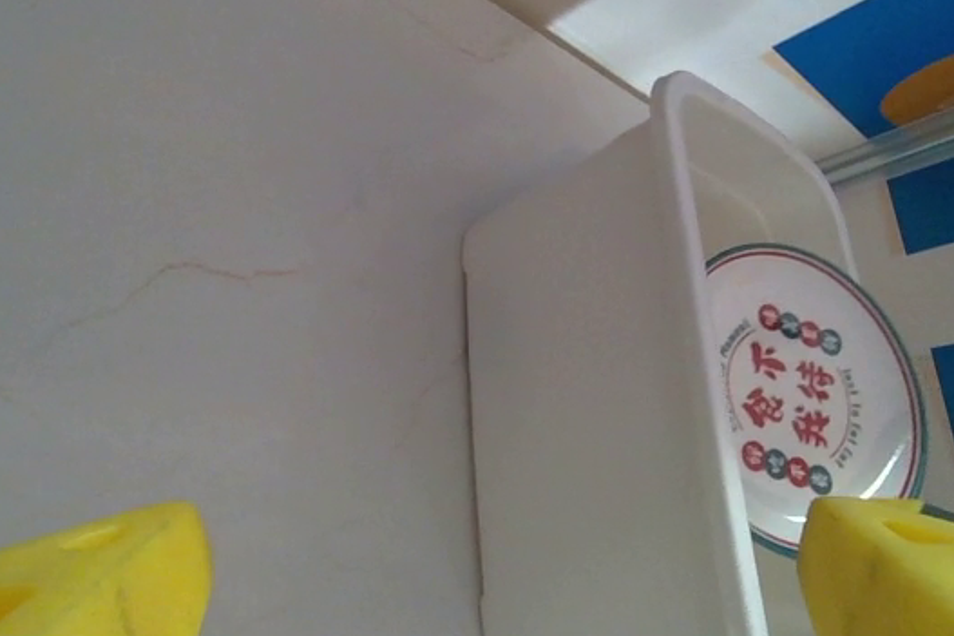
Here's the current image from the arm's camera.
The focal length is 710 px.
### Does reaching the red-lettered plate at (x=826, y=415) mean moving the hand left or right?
right

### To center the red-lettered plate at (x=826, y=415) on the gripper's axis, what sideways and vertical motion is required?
right: 19.3 cm, down: 18.5 cm

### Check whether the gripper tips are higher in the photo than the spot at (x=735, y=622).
yes

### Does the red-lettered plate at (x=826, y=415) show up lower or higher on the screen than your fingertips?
higher

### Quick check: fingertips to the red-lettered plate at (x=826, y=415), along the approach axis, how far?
27.1 cm

